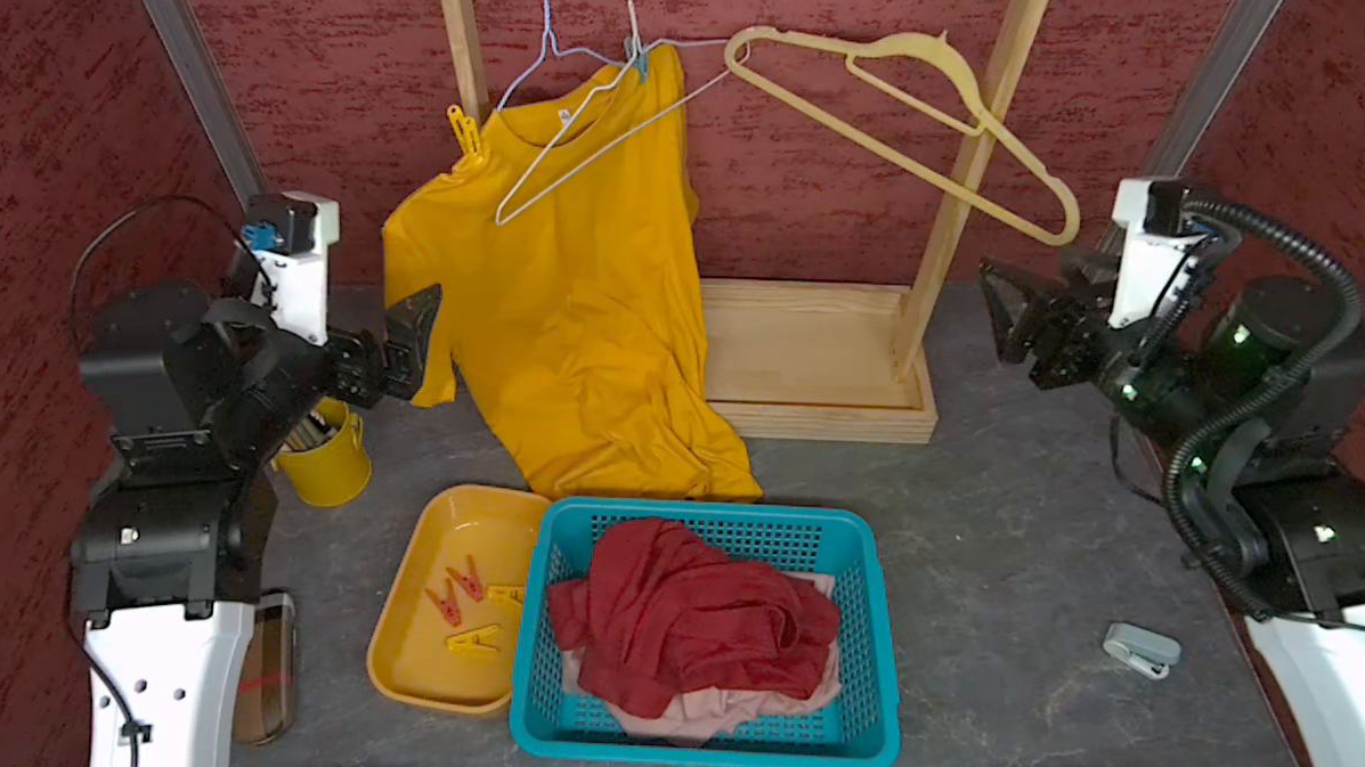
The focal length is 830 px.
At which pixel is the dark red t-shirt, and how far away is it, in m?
(659, 621), 0.765 m
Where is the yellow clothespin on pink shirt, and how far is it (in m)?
(471, 638), 0.885 m
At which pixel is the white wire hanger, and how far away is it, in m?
(501, 219), 0.781 m
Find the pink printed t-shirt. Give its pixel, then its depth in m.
(708, 715), 0.803 m
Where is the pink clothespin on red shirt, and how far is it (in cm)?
(472, 584), 92.4 cm
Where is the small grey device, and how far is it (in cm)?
(1130, 644), 87.6 cm
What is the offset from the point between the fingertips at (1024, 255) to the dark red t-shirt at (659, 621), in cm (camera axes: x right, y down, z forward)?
-27.0, 31.8, 15.5
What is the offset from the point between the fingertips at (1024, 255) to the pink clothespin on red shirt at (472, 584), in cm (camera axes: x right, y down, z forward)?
-47.9, 32.4, 31.4
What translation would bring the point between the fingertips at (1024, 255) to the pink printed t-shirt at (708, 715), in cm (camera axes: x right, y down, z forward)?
-22.2, 42.0, 19.3
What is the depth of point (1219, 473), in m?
0.45
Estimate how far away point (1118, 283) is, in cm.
51.3
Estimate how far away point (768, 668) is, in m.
0.81
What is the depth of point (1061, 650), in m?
0.90
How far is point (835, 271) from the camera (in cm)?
123.0
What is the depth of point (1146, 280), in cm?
56.2
